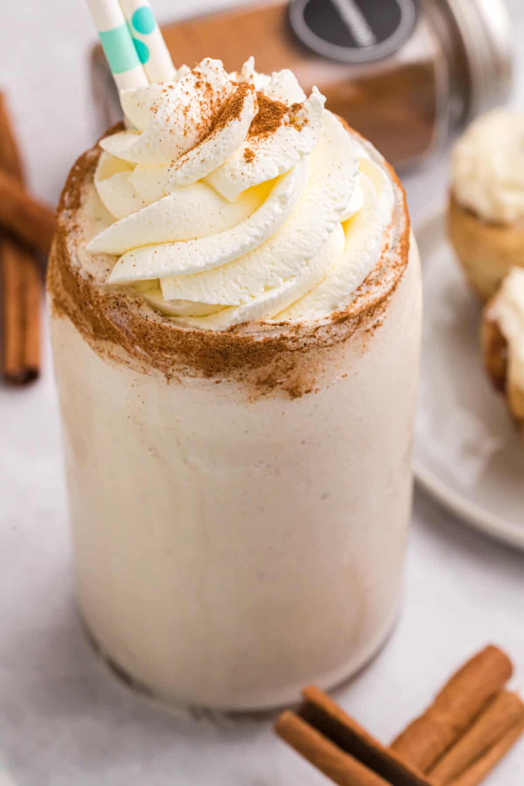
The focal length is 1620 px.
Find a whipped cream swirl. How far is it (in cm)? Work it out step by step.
Pixel: (238, 200)
Edges: (101, 160), (382, 239)
Apparent span = √((382 - 101)² + (239 - 160)²) = 292 px
Actual span ≈ 6.3 cm
Depth = focal length · actual span / apparent span = 1620 · 6.3 / 292 = 35.0 cm
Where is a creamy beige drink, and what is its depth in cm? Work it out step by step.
Pixel: (237, 391)
Edges: (218, 65), (242, 707)
Apparent span = √((242 - 218)² + (707 - 65)²) = 642 px
Actual span ≈ 14.2 cm
Depth = focal length · actual span / apparent span = 1620 · 14.2 / 642 = 35.8 cm
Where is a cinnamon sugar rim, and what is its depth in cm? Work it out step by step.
Pixel: (199, 343)
Edges: (51, 293), (384, 306)
Apparent span = √((384 - 51)² + (306 - 293)²) = 333 px
Actual span ≈ 7.1 cm
Depth = focal length · actual span / apparent span = 1620 · 7.1 / 333 = 34.5 cm
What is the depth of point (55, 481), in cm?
49.1
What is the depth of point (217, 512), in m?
0.369
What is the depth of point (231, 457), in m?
0.356
